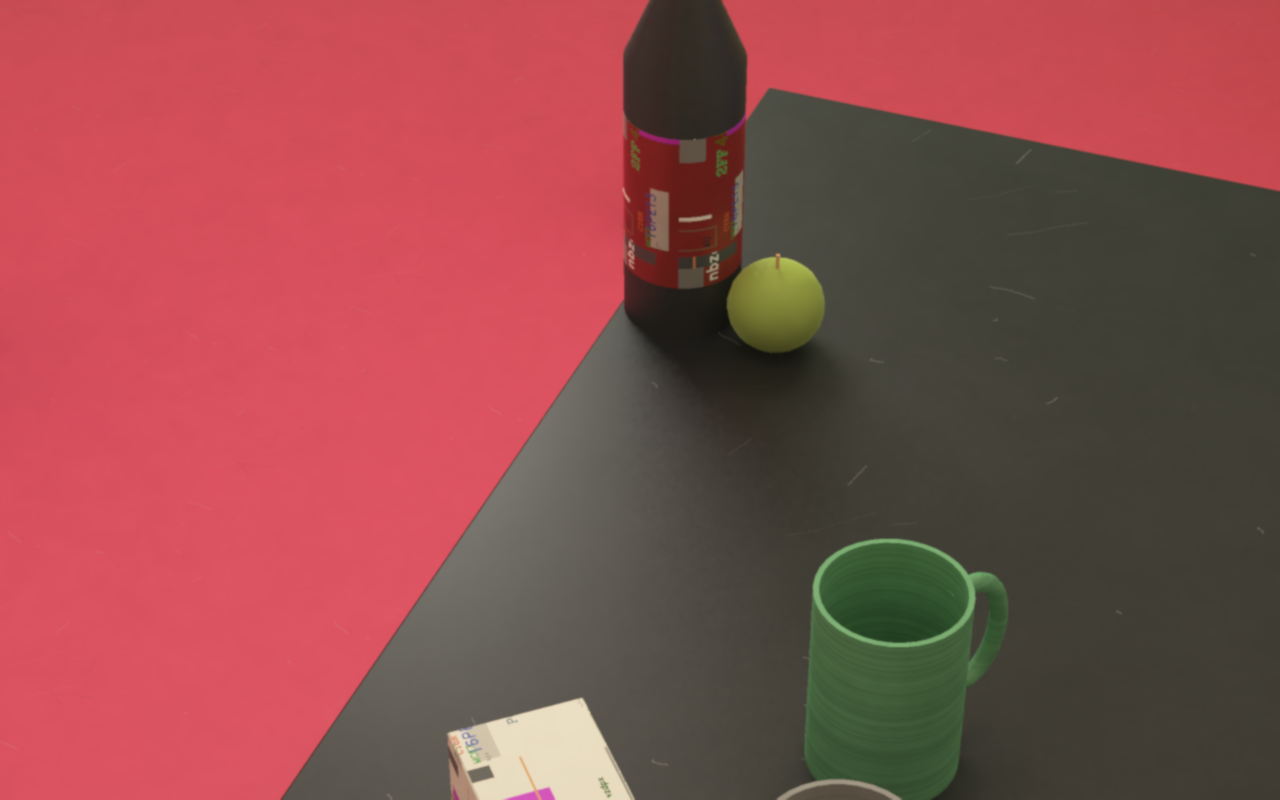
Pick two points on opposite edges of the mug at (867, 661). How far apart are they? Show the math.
Actual size ≈ 8.6 cm
Endpoints: (810, 649), (971, 684)
Size in the image = √((971 − 810)² + (684 − 649)²) = 165 px
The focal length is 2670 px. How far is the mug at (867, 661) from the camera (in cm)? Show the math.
Depth = focal length × actual size / size in the image = 2670 × 8.6 / 165 = 139.2 cm
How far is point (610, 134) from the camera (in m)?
3.429
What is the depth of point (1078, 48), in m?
3.600
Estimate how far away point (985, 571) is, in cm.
153.0
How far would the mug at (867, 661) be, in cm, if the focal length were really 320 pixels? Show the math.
Depth = focal length × actual size / size in the image = 320 × 8.6 / 165 = 16.7 cm
